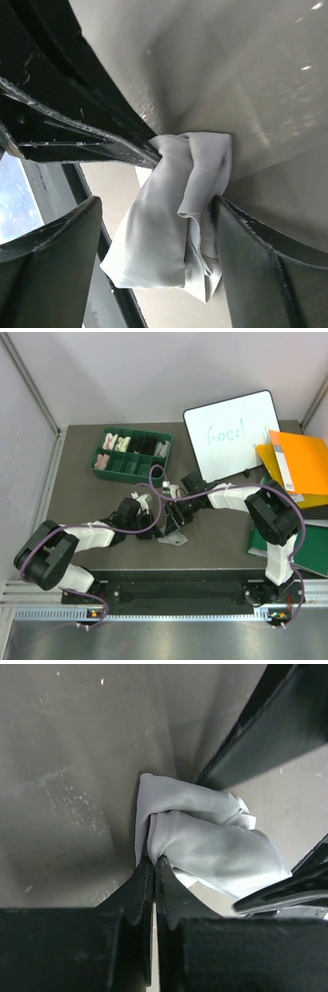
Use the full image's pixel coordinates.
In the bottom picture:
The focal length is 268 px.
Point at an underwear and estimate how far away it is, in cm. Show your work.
Position in the image: (214, 844)
Edges: (136, 812), (284, 863)
Size in the image = √((284 − 136)² + (863 − 812)²) = 157 px
Real size ≈ 8.8 cm
Depth = focal length × real size / size in the image = 268 × 8.8 / 157 = 15.0 cm
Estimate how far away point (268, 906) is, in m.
0.110
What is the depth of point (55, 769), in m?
0.107
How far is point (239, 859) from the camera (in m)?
0.140
